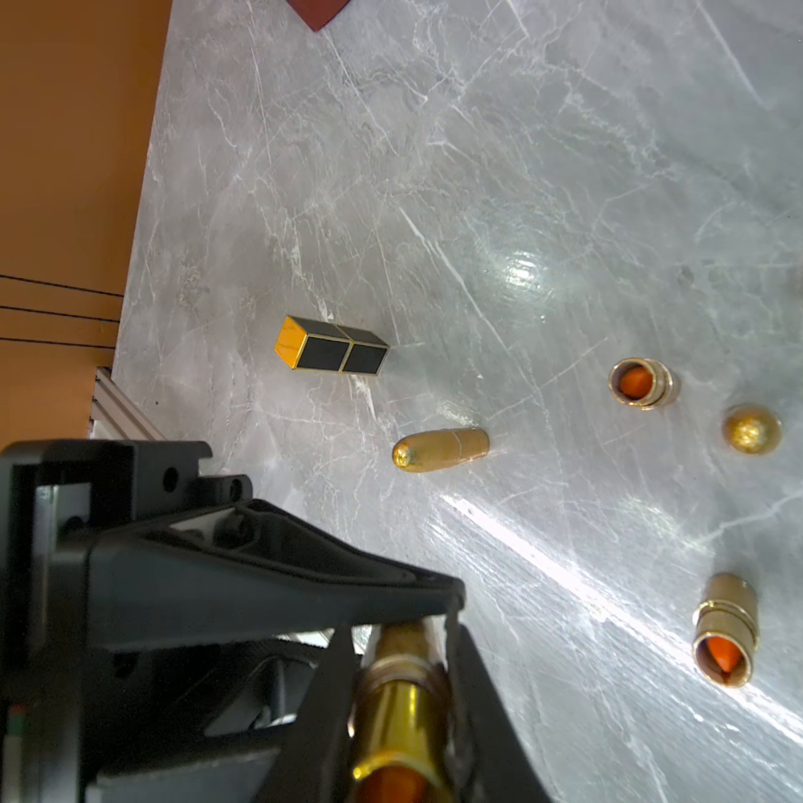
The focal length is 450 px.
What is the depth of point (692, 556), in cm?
20.2
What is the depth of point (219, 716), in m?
0.108
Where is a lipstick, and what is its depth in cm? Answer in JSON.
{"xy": [395, 703], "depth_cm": 7.2}
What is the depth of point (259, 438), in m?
0.403
